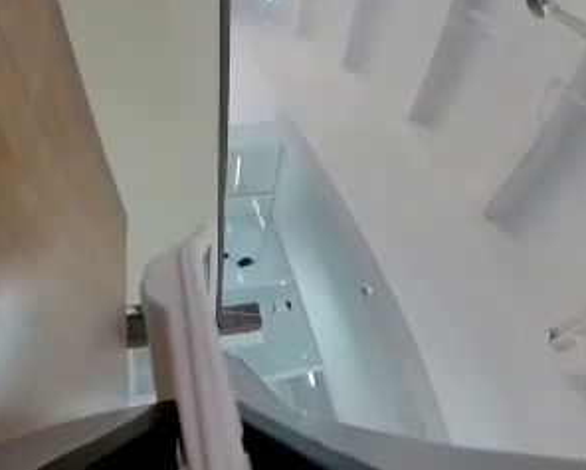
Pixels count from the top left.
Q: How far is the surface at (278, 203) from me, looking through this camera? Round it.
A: Approximately 183 in
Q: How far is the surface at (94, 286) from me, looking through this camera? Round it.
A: Approximately 15 in
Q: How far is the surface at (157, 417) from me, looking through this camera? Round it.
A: Approximately 3 in
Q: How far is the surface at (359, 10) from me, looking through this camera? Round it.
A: Approximately 139 in
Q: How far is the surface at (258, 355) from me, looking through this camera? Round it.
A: Approximately 138 in
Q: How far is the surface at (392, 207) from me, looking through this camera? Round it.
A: Approximately 104 in
